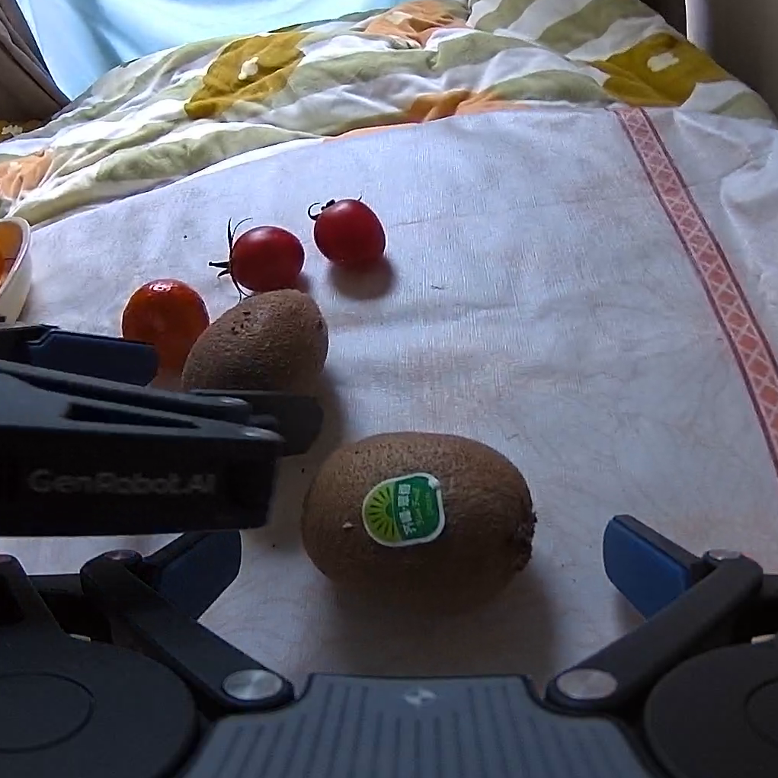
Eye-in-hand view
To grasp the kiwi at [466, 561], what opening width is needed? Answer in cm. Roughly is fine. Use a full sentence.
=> The breadth of the kiwi at [466, 561] is about 6 centimetres.
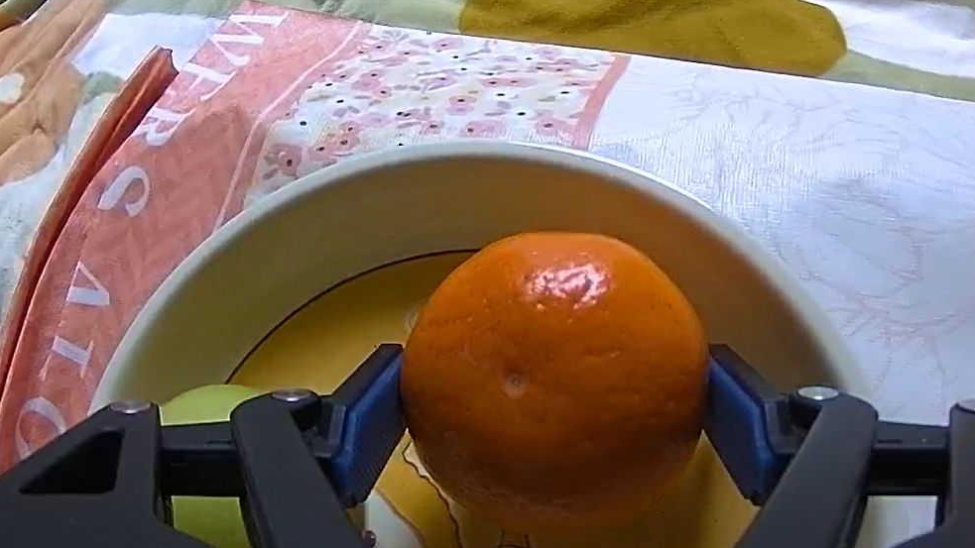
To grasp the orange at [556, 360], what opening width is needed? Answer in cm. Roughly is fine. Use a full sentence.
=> The breadth of the orange at [556, 360] is about 5 centimetres.
